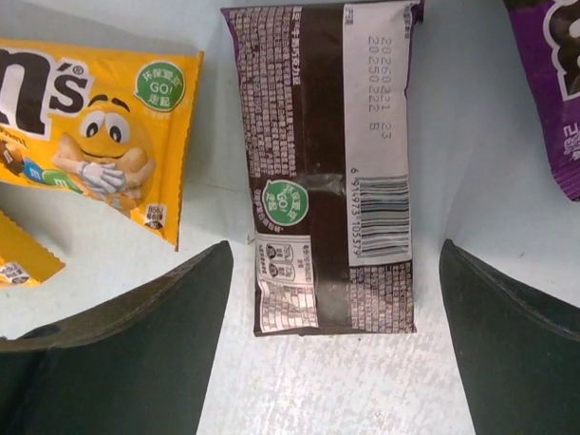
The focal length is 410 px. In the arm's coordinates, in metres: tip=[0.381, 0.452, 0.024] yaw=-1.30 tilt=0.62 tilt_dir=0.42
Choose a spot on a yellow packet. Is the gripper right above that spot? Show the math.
Yellow packet: at (73, 111)
Spot straight below the gripper: (334, 253)
Error right in the image: about -0.079 m
Error up in the image: about 0.052 m
Image right, in the arm's axes = (cos(yaw), sin(yaw)) = (cos(-1.30), sin(-1.30)) = (0.267, -0.964)
Image up, in the arm's axes = (-sin(yaw), cos(yaw)) = (0.964, 0.267)
Move = error right * image right + error up * image up = -0.079 * (0.267, -0.964) + 0.052 * (0.964, 0.267) = (0.029, 0.090) m
New position = tip + move = (0.381, 0.452) + (0.029, 0.090) = (0.410, 0.542) m
Length of the move = sqrt(0.029^2 + 0.090^2) = 0.095 m
Lined up (within 0.02 m)? 0.095 >= 0.02, so no
